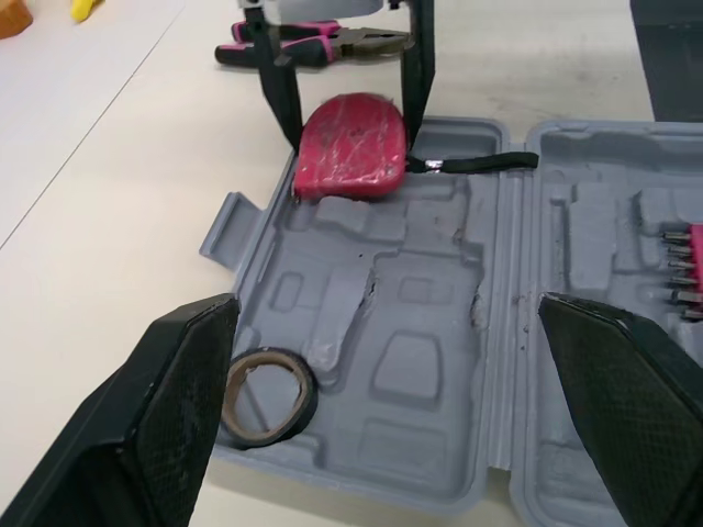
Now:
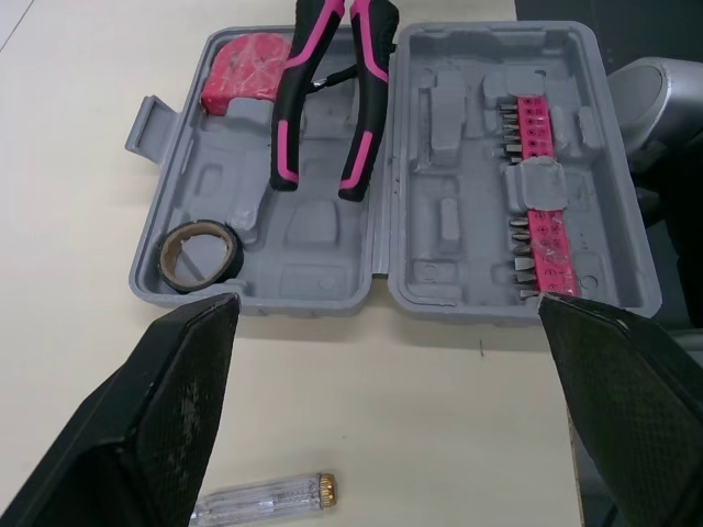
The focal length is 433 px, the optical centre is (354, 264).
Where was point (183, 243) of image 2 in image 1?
[249, 373]
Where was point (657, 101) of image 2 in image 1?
out of view
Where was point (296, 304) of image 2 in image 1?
[380, 496]
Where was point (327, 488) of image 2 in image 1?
out of view
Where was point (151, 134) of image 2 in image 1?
[230, 236]
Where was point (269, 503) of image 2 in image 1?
out of view
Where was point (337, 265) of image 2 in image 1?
[437, 434]
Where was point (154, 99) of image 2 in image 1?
[238, 196]
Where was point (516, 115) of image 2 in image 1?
[690, 249]
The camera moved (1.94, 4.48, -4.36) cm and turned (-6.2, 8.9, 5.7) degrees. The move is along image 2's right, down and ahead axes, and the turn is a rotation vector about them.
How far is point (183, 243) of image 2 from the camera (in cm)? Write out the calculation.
Same point in image 1: (249, 373)
Lens distortion: small
Corrected for the turn = (249, 373) rotated by (6.2, -8.9, -5.7) degrees = (187, 342)
Shift in y = 342 - 243 = 99 px
Pixels from centre = 342 - 264 = 78 px
Depth = (focal length × move down - pixels from centre × move ahead) / shift = (433 × 4.48 - 78 × (-4.36)) / 99 = (1939.84 - (-340.08)) / 99 = 2279.92 / 99 = 23.0 cm
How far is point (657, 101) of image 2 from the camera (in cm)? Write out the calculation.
Same point in image 1: out of view, so can't triangulate
Depth by eye ≈ 32.8 cm
